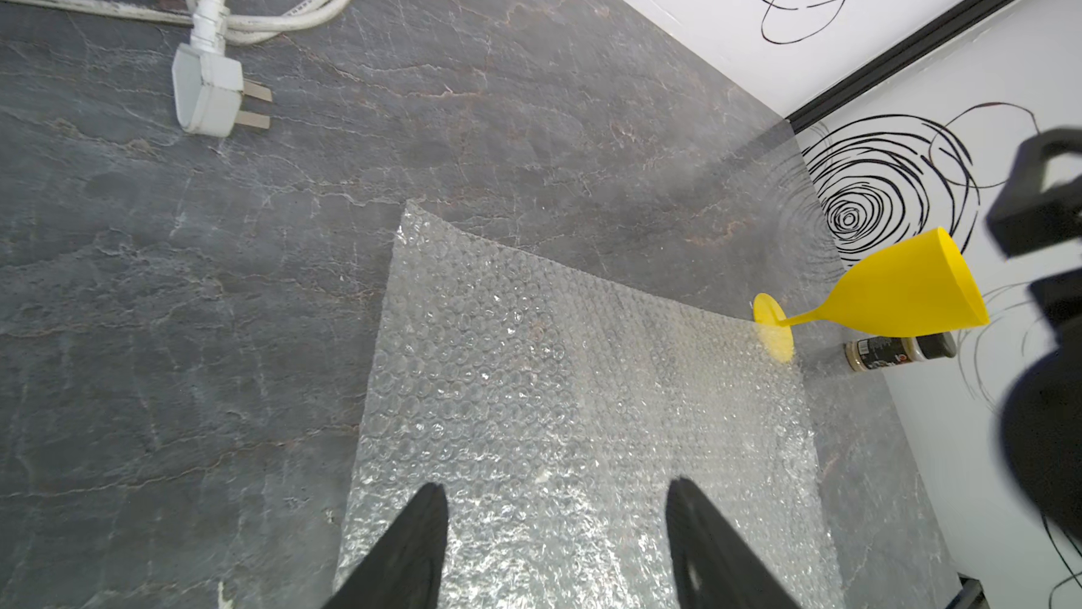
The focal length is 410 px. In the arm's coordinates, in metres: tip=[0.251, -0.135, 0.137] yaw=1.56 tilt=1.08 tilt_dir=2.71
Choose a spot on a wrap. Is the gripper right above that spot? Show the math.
Wrap: pixel (542, 401)
Spot straight below the gripper: (385, 487)
Error right in the picture ≈ 0.087 m
Error up in the picture ≈ 0.044 m
Picture right, in the arm's axes = (cos(yaw), sin(yaw)) = (cos(1.56), sin(1.56)) = (0.011, 1.000)
Picture up, in the arm's axes = (-sin(yaw), cos(yaw)) = (-1.000, 0.011)
Move = error right * picture right + error up * picture up = 0.087 * (0.011, 1.000) + 0.044 * (-1.000, 0.011) = (-0.043, 0.087) m
New position = tip + move = (0.251, -0.135) + (-0.043, 0.087) = (0.208, -0.048) m
Length of the move = sqrt((-0.043)^2 + 0.087^2) = 0.097 m
Lined up (within 0.02 m)? 0.097 >= 0.02, so no
